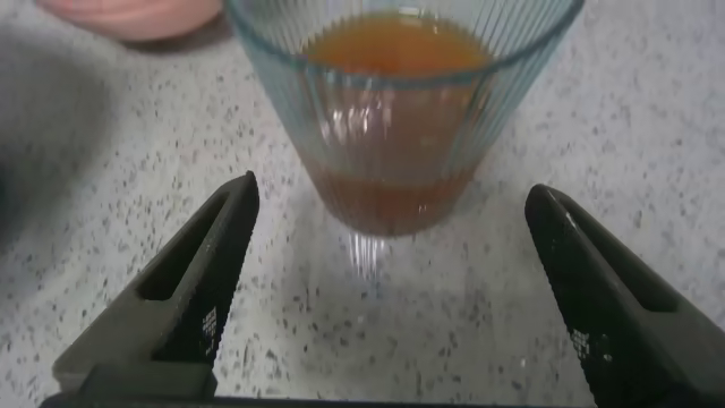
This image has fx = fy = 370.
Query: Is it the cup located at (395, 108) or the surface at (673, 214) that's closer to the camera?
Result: cup located at (395, 108)
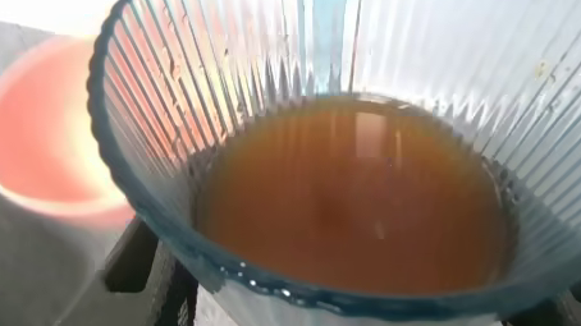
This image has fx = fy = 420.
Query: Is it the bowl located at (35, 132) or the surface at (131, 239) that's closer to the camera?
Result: surface at (131, 239)
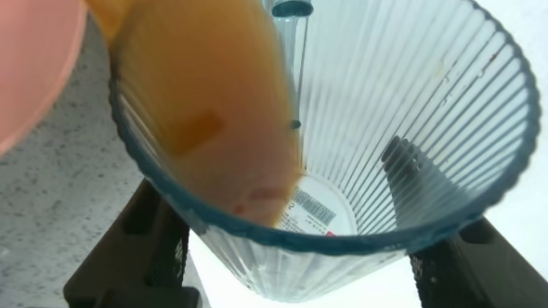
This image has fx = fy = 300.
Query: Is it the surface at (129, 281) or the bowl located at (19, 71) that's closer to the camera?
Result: surface at (129, 281)
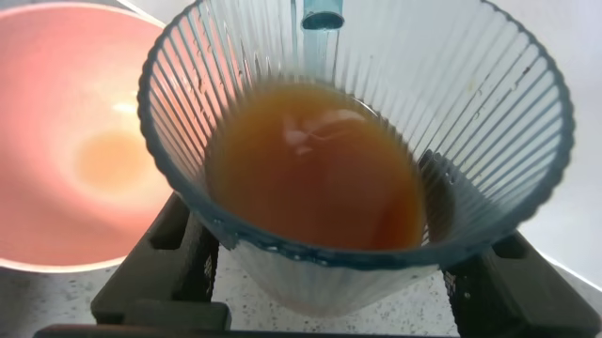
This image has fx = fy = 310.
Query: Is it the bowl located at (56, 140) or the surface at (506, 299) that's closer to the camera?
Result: surface at (506, 299)
